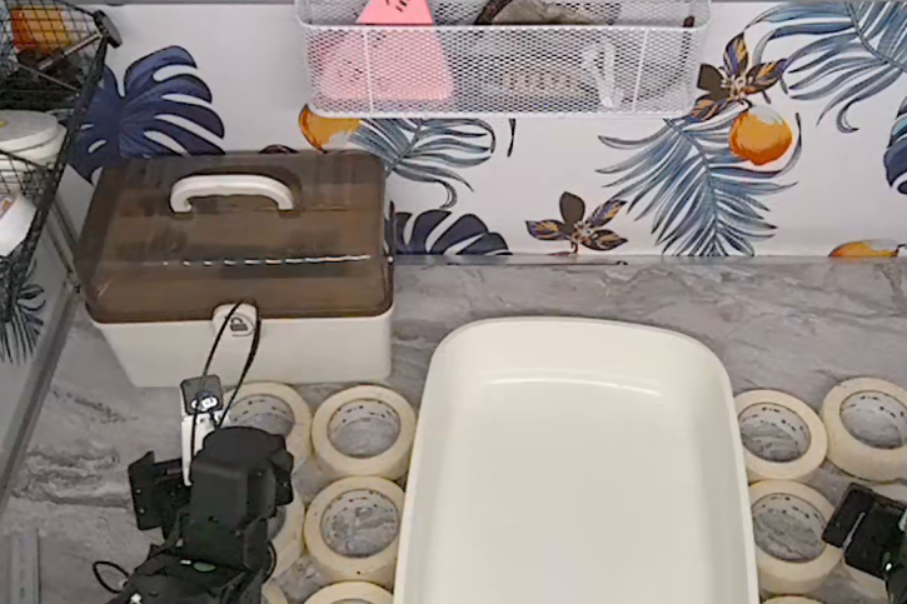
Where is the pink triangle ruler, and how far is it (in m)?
(393, 59), 0.886 m
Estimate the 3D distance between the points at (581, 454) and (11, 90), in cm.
70.8
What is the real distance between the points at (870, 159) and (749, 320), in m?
0.242
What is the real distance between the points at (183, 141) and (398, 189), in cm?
26.6
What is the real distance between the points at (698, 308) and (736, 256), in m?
0.134
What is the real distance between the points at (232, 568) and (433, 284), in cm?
59.0
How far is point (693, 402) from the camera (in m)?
1.074
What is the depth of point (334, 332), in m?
1.033
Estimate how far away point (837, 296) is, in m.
1.195
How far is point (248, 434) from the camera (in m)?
0.740
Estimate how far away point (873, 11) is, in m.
0.993
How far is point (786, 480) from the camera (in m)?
0.998
